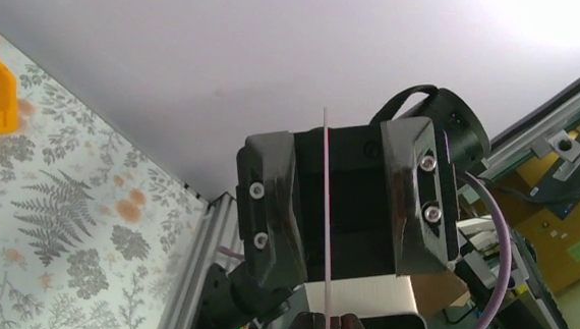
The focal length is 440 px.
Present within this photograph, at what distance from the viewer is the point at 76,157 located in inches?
26.23

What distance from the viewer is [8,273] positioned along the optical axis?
18.86 inches

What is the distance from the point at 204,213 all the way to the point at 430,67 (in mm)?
497

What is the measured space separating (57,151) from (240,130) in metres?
0.32

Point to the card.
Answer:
[326, 240]

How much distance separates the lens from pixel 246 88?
81.9 cm

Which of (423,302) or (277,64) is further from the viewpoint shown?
(423,302)

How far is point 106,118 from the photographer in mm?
818

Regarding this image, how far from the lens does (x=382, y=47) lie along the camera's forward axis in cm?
77.8

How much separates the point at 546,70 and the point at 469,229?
0.37 m

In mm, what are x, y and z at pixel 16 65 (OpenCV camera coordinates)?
(-412, -149, 695)

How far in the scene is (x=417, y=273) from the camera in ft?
0.57

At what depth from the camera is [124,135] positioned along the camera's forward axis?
2.629 ft

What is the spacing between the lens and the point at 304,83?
0.81 meters

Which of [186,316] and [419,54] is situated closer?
[186,316]

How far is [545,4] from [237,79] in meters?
0.55

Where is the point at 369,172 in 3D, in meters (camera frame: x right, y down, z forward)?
(0.037, 0.004, 0.203)

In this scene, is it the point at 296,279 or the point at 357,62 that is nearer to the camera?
the point at 296,279
